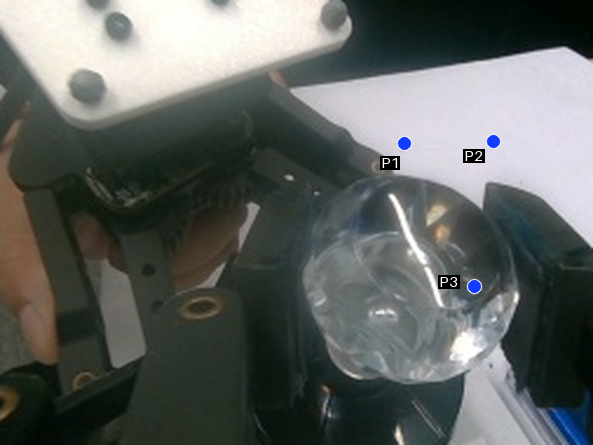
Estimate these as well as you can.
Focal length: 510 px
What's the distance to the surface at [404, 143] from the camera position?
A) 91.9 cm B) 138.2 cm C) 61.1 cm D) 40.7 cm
D
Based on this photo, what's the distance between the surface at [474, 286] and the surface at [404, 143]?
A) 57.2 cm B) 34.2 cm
B
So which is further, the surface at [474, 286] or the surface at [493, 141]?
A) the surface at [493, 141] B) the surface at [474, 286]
A
